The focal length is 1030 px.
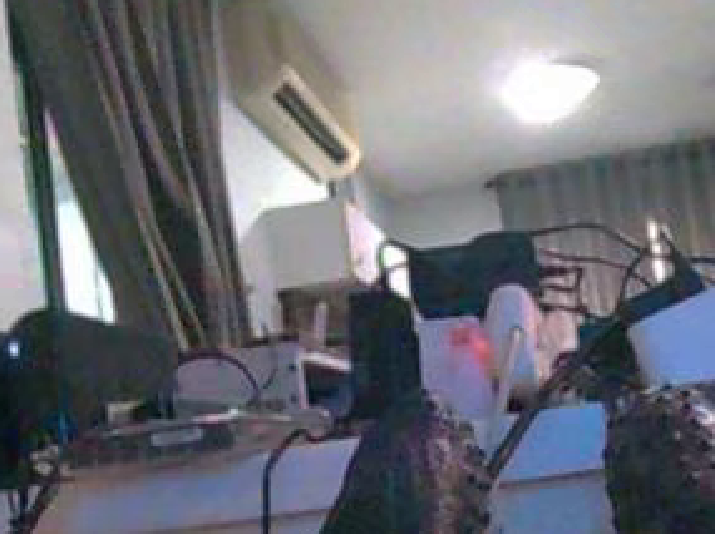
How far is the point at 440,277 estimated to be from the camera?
60.4cm

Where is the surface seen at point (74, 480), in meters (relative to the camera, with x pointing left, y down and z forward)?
(0.157, 0.119, 0.572)

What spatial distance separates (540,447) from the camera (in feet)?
1.694

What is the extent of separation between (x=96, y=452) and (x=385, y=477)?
1.566 ft

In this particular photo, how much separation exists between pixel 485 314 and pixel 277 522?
0.165 meters

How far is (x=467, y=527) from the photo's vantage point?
80 mm

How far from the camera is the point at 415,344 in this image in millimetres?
609

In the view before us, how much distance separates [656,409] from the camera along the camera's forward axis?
88mm

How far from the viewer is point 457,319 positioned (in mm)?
595

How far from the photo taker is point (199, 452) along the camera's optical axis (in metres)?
0.522

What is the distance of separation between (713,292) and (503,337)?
0.116 metres

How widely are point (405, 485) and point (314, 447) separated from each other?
474 mm

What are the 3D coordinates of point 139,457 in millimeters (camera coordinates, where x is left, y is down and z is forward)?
(111, 99, 526)

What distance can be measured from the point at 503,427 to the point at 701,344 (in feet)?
0.359

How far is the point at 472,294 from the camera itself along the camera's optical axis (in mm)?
595

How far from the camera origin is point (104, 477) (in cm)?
56.9

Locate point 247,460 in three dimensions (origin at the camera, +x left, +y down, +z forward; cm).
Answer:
(5.9, 10.5, 55.0)
